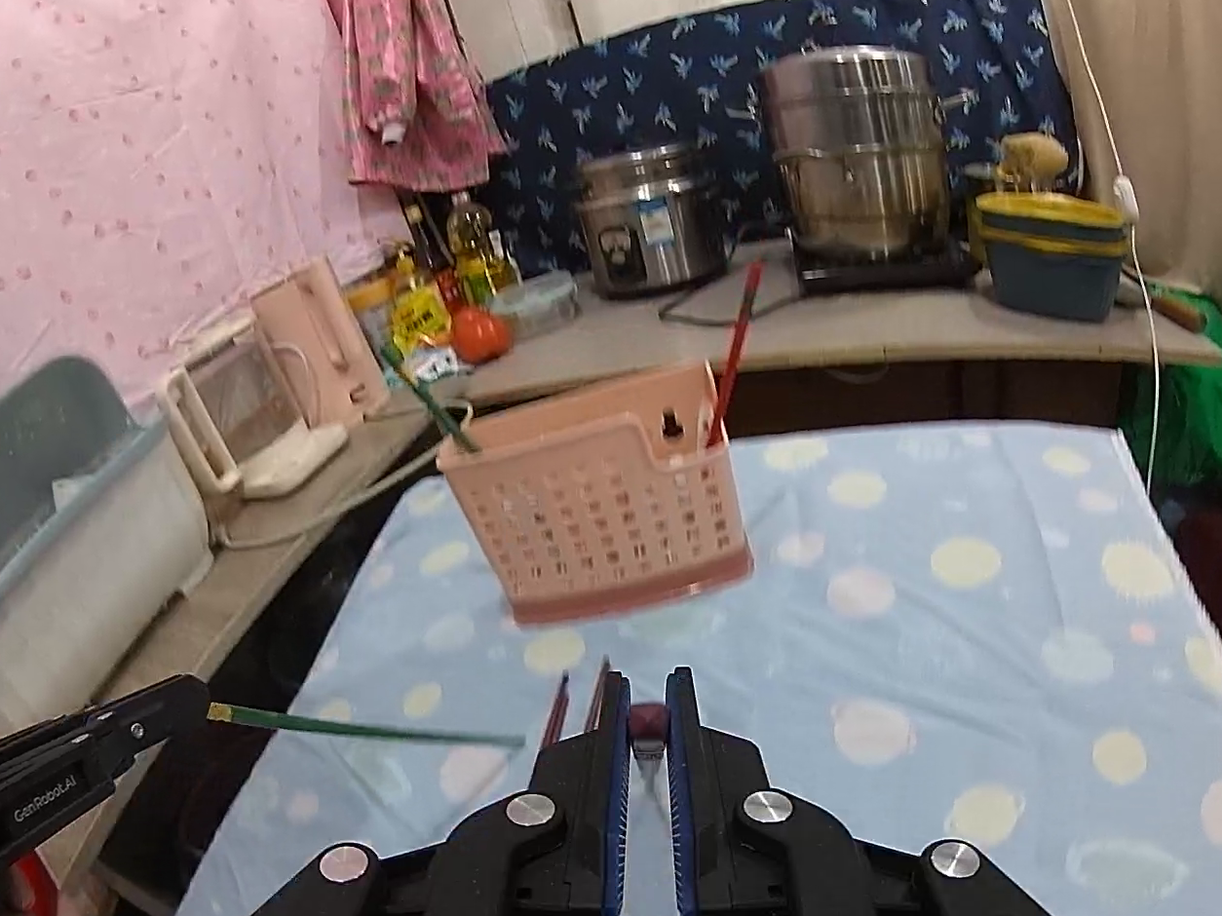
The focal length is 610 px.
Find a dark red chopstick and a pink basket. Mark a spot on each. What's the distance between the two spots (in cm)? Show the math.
Dark red chopstick: pixel (724, 391), depth ≈ 39.0 cm
Pink basket: pixel (594, 497), depth ≈ 38.5 cm
Difference in the image plane ≈ 11.1 cm
Depth difference = 39.0 − 38.5 = 0.5 cm
Total distance = √(difference in the image plane² + depth difference²) = √(11.1² + 0.5²) = 11.1 cm
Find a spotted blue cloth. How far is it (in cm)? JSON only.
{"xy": [968, 637], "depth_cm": 33.1}
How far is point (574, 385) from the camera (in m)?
0.760
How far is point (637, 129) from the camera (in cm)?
101.0
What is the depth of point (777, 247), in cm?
110.8
